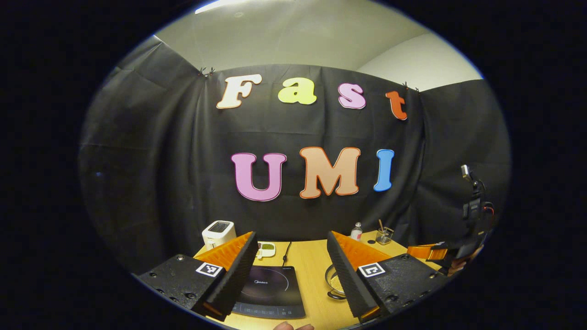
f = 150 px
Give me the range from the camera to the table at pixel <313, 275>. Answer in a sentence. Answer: It's roughly 45.6 cm from the lens.
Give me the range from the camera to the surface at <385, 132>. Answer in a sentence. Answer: It's roughly 78.7 cm from the lens.
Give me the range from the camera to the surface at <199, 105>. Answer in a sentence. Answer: It's roughly 72.9 cm from the lens.
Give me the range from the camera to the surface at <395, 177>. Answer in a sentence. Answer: It's roughly 82.0 cm from the lens.
